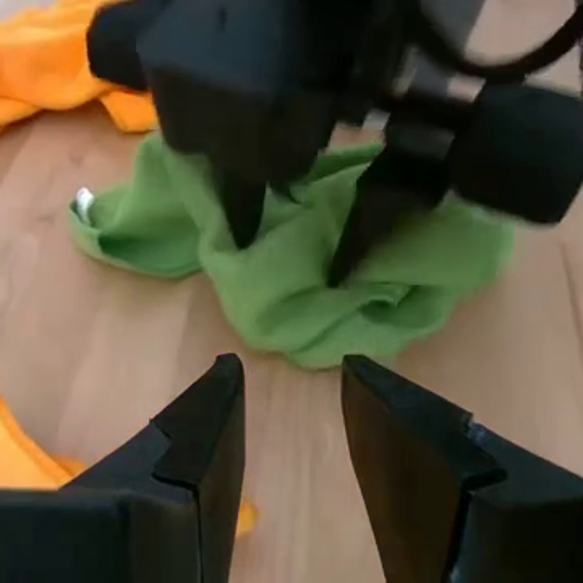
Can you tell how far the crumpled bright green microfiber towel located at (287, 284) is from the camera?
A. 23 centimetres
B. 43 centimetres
A. 23 centimetres
